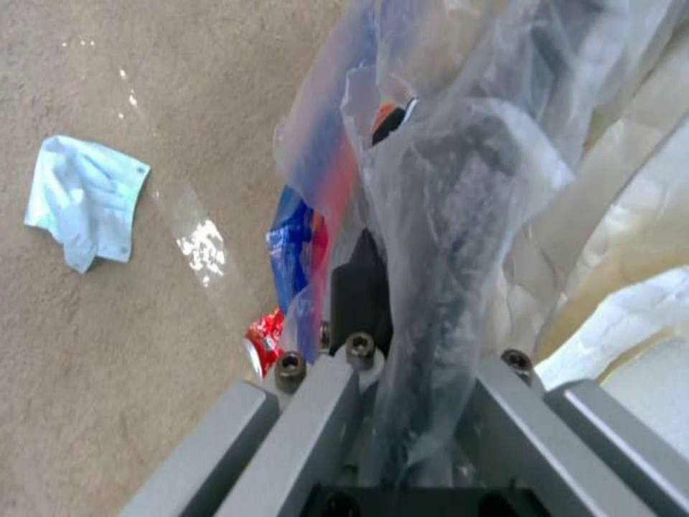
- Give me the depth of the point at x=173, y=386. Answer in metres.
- 0.386 m
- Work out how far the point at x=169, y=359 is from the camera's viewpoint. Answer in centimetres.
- 38.7 cm
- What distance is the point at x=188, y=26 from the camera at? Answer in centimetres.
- 41.5 cm
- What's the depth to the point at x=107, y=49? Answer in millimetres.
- 395 mm
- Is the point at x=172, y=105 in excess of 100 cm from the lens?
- no
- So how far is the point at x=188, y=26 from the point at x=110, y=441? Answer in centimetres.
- 36.4 cm
